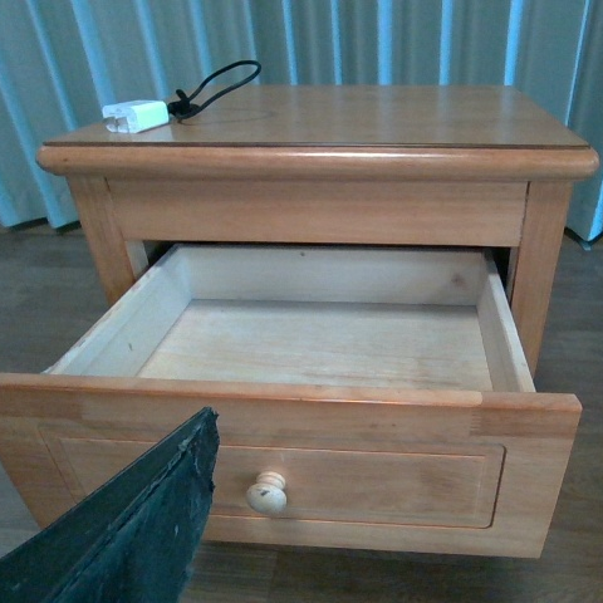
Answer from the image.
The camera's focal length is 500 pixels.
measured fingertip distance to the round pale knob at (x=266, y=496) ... 24 cm.
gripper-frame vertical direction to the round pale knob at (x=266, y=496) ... Down.
